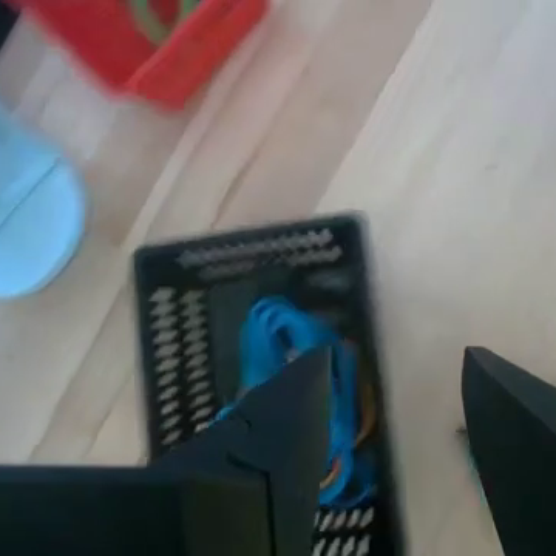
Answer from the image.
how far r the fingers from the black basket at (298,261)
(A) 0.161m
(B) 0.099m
A
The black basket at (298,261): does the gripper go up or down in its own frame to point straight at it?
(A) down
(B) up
A
